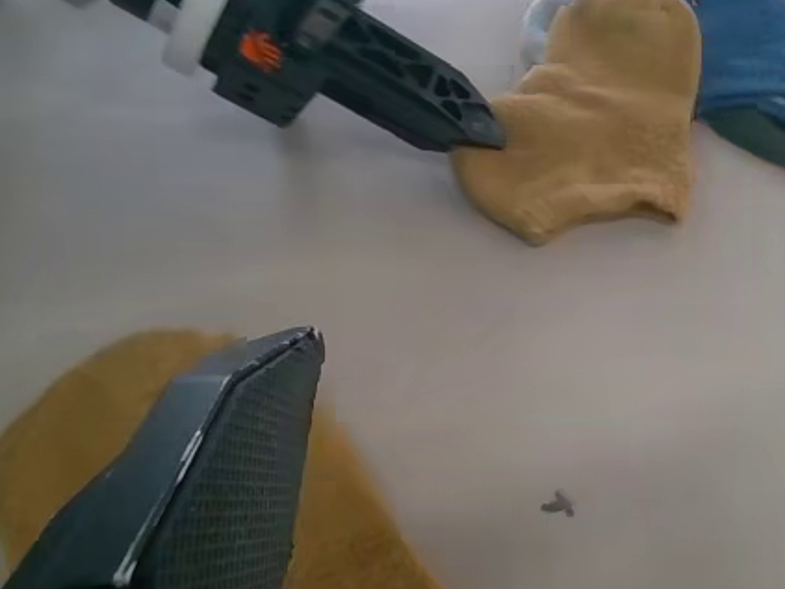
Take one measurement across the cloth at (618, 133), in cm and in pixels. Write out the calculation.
True size: about 8.0 cm
Edges: (532, 69), (690, 187)
Size in pixels = sqrt((690 - 532)^2 + (187 - 69)^2) = 197 px
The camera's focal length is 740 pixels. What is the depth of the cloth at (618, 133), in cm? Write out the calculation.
Depth = focal length * true size / size in pixels = 740 * 8.0 / 197 = 30.1 cm
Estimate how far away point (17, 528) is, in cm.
15.6
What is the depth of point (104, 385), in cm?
17.6
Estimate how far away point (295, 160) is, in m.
0.27
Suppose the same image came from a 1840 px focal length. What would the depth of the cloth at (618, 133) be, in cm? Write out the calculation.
Depth = focal length * true size / size in pixels = 1840 * 8.0 / 197 = 74.7 cm
